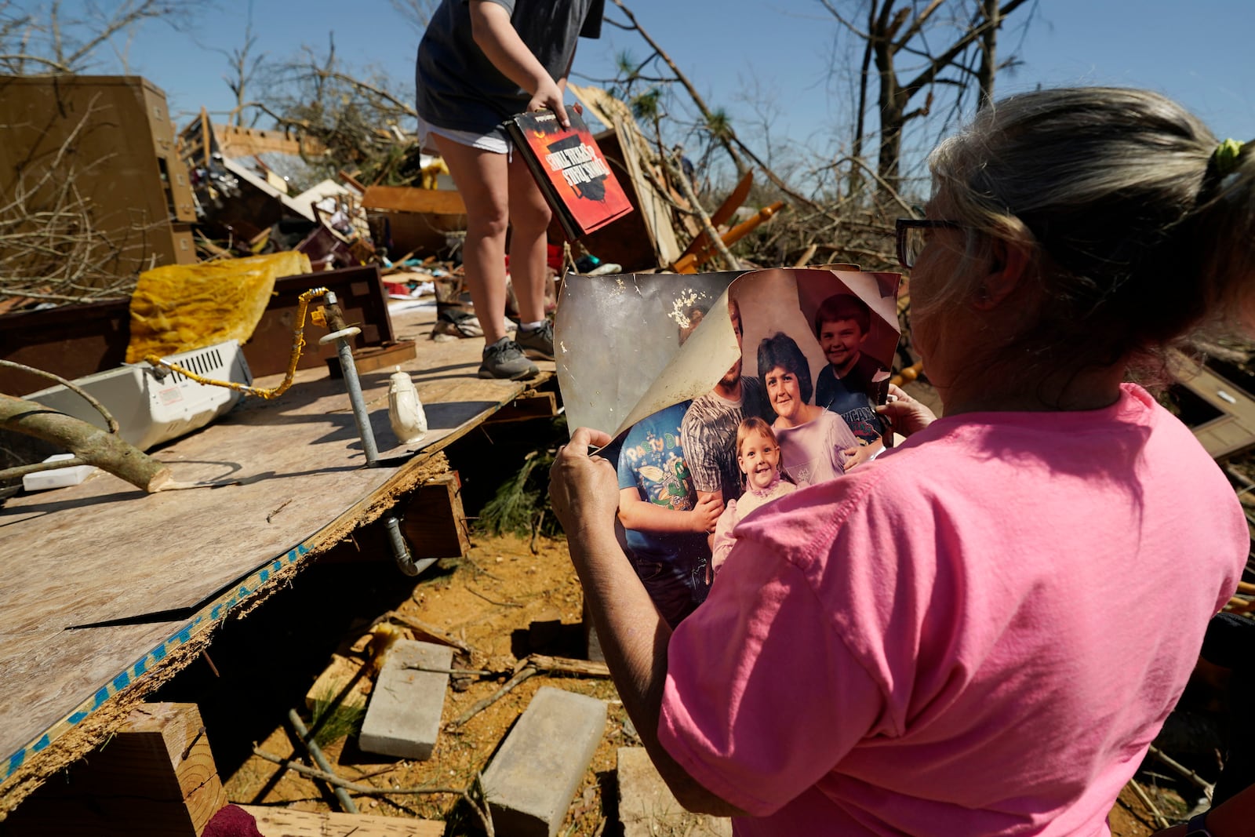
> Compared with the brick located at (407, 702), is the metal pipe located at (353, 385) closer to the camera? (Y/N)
Y
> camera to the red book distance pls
1.91 metres
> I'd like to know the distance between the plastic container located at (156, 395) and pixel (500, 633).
1.17 metres
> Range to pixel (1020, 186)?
0.87 metres
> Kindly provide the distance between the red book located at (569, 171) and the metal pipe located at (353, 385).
0.68 metres
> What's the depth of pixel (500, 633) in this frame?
2.59 metres
